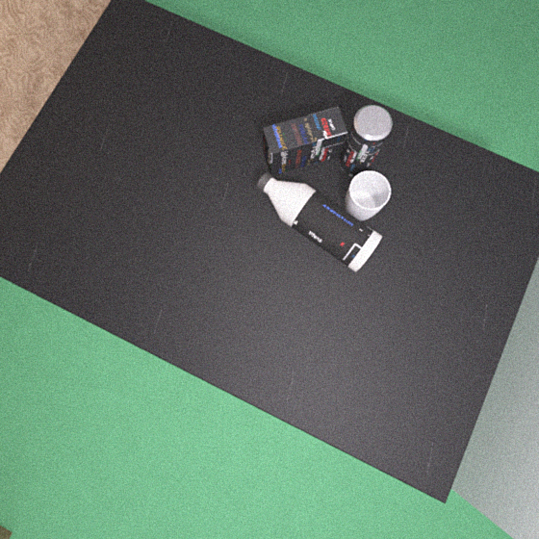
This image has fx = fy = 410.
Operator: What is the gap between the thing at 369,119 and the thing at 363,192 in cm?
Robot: About 2 cm.
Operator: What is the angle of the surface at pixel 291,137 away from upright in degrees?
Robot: About 90°.
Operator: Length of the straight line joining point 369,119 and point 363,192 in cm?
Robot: About 14 cm.
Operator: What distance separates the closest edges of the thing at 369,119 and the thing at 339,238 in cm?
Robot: About 7 cm.
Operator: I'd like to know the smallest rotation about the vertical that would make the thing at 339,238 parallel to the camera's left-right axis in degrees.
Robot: About 36°.
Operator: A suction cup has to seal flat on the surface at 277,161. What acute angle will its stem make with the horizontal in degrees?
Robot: About 0°.
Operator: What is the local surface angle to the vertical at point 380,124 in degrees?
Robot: About 90°.
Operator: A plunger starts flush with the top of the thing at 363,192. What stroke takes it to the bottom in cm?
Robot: About 7 cm.
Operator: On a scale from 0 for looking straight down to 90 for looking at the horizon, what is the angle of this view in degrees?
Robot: About 10°.
